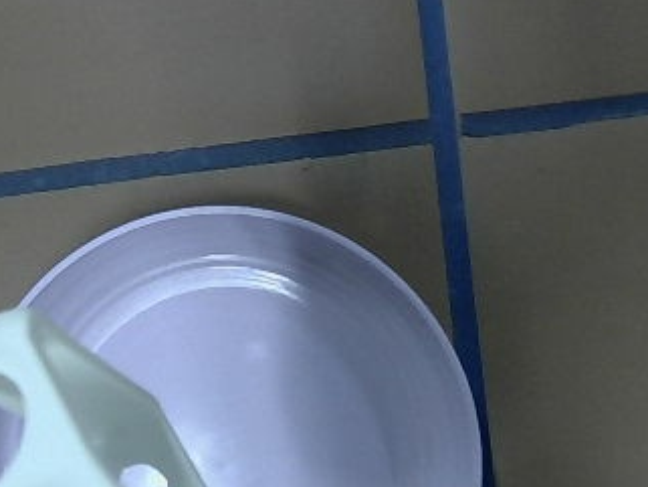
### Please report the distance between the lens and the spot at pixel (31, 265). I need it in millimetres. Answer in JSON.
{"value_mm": 382}

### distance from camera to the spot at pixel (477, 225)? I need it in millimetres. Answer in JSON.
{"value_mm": 377}

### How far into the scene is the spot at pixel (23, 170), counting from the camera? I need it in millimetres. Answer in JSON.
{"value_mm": 383}

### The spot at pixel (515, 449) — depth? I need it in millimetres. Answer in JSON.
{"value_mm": 370}

